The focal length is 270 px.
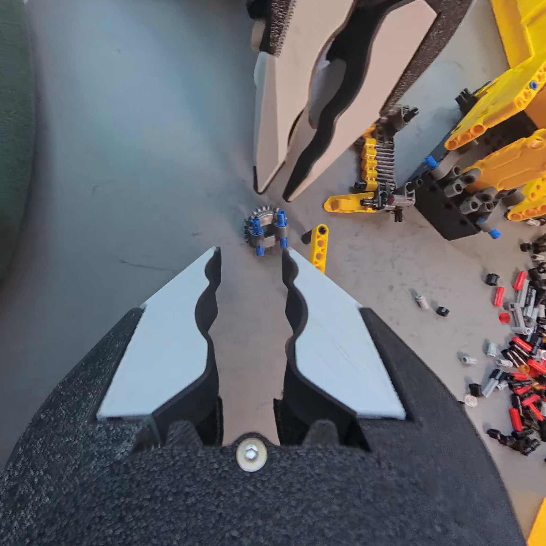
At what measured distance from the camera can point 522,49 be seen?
0.245 meters

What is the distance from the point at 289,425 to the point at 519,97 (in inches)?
8.72

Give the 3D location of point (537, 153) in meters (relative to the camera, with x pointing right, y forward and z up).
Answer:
(0.141, 0.159, 0.064)

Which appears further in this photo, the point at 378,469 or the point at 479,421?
the point at 479,421

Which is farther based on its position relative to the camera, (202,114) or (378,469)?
(202,114)

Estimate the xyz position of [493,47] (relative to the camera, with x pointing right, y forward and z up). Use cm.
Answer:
(19.1, 25.9, 19.7)

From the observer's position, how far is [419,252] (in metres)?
0.216

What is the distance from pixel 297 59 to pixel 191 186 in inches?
3.52

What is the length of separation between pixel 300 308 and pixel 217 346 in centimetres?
8.8

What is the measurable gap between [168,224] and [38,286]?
0.078 meters

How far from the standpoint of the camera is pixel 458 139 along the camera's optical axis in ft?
0.587

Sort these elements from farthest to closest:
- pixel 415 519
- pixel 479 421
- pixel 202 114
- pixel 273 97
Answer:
pixel 479 421, pixel 202 114, pixel 273 97, pixel 415 519

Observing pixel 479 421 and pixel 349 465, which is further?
pixel 479 421

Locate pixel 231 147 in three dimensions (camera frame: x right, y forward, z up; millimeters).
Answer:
(-29, 182, 83)

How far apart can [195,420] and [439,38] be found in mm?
186

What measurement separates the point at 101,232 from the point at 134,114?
77 mm

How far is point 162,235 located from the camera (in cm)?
16.4

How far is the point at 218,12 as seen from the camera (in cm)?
18.8

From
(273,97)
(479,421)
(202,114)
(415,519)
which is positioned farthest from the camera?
(479,421)

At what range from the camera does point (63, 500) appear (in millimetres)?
43

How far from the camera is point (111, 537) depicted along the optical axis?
0.129 feet

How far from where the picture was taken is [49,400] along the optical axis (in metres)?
0.061

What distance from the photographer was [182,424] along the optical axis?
58 mm
